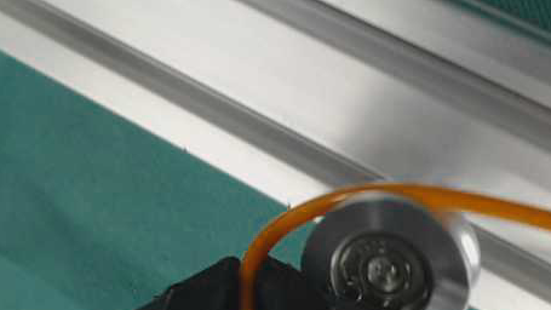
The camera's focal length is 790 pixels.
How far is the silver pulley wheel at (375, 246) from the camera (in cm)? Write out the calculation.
Actual size ~ 2.9 cm
Edge pixels: (320, 220), (468, 290)
Size in pixels = sqrt((468 - 320)**2 + (290 - 220)**2) = 164 px
Distance from the camera = focal length * actual size / size in pixels = 790 * 2.9 / 164 = 14.0 cm
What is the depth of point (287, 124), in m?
0.183
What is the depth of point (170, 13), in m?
0.186
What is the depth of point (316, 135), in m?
0.181
